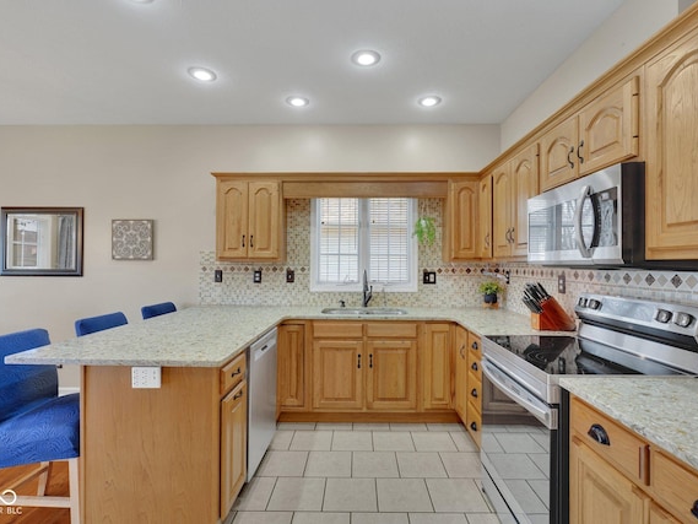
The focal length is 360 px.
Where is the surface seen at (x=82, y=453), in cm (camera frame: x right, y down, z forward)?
(-119, 86, 166)

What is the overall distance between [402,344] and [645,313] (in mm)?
1704

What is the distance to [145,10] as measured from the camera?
6.63 feet

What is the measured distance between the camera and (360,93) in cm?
294

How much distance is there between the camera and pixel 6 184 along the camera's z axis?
373cm

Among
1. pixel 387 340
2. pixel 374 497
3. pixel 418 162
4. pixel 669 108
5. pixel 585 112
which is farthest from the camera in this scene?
pixel 418 162

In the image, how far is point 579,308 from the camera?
207 centimetres

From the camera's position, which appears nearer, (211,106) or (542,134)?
(542,134)

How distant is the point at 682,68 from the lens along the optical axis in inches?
47.0

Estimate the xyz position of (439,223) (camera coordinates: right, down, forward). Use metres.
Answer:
(0.90, -0.38, 3.58)

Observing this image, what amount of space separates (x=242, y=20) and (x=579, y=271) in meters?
2.56

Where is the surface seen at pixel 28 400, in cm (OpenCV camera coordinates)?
(-160, 69, 186)

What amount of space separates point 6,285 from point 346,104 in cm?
379

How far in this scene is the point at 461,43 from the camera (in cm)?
226

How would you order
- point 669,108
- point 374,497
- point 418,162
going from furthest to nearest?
point 418,162 → point 374,497 → point 669,108

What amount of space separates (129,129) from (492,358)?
3.92 meters

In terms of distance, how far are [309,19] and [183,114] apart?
1900 mm

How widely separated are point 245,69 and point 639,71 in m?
2.32

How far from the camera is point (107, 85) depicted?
2.89 meters

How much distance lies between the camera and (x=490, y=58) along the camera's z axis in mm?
2409

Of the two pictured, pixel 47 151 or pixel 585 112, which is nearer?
pixel 585 112

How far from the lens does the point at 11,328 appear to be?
3.71 meters

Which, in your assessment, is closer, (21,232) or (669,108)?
(669,108)
